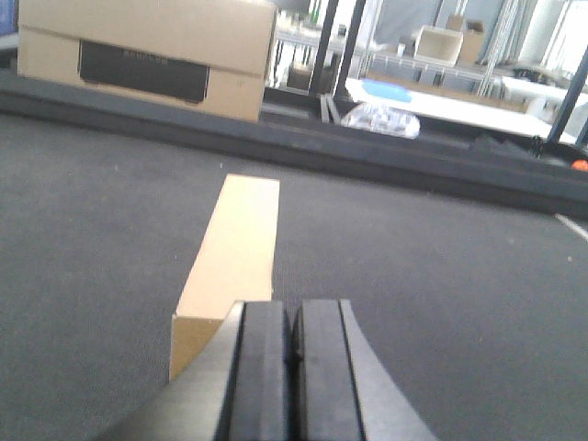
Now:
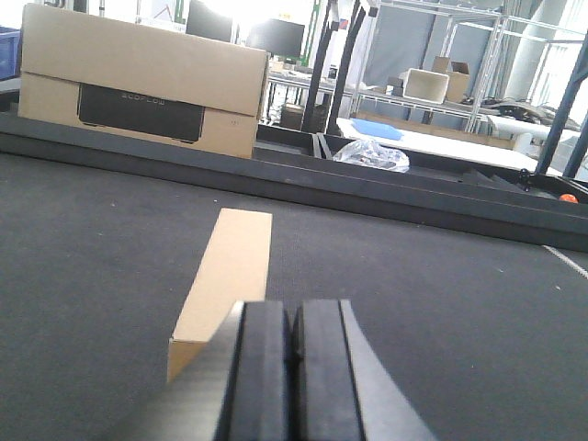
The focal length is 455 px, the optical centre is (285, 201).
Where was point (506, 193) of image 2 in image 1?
[519, 160]
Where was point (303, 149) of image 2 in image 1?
[311, 112]
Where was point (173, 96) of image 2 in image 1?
[177, 54]
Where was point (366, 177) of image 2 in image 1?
[374, 143]
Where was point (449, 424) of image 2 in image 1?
[457, 398]
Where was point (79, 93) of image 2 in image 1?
[79, 49]
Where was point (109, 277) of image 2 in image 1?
[113, 244]
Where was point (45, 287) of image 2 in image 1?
[48, 253]
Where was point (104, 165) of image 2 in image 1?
[106, 127]
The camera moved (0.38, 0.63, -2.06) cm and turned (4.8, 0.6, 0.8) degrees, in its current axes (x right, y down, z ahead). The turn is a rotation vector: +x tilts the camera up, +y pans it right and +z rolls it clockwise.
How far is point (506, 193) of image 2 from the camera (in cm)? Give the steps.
Match in image 1: (519, 160)
Lens distortion: small
With the camera's turn undone = (519, 160) rotated by (-4.8, -0.6, -0.8) degrees = (512, 195)
Shift in x = 512 - 506 = 6 px, too small to triangulate
Depth ≈ 123.9 cm
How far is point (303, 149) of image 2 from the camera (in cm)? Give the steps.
Match in image 1: (311, 112)
Lens distortion: small
With the camera's turn undone = (311, 112) rotated by (-4.8, -0.6, -0.8) degrees = (305, 151)
Shift in x = 305 - 303 = 2 px, too small to triangulate
Depth ≈ 181.8 cm
